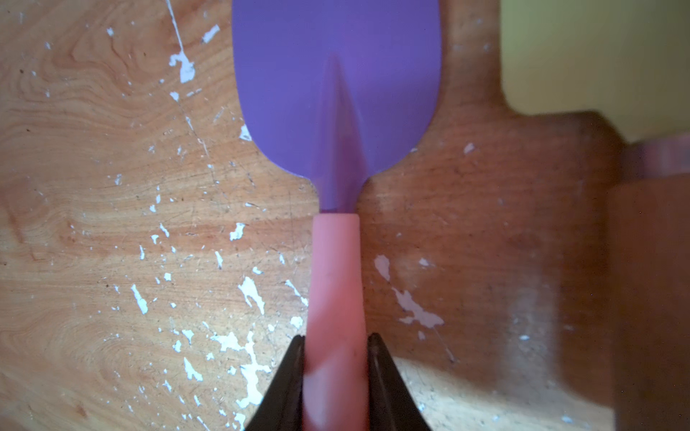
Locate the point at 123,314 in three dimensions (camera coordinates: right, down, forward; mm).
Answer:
(-152, 69, 171)

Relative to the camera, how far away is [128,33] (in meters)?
0.12

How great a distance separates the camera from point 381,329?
0.327ft

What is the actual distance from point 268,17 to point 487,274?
4.52 inches

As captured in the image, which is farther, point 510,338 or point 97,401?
point 97,401

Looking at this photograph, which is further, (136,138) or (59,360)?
(59,360)

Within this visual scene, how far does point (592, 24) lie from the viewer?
0.06 meters

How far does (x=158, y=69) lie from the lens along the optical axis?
4.79 inches

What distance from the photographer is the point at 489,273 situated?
81 millimetres

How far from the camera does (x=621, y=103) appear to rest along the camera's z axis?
6.1 cm

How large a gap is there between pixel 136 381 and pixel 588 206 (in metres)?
0.28

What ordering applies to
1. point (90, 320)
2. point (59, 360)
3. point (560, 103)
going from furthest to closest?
1. point (59, 360)
2. point (90, 320)
3. point (560, 103)

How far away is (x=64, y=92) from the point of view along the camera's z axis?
0.504 feet

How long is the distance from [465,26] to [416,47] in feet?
0.05

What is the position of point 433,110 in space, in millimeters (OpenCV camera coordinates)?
(31, -31, 79)

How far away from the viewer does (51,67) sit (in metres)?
0.15

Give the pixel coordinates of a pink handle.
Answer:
(336, 268)

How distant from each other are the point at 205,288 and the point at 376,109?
12.5 centimetres
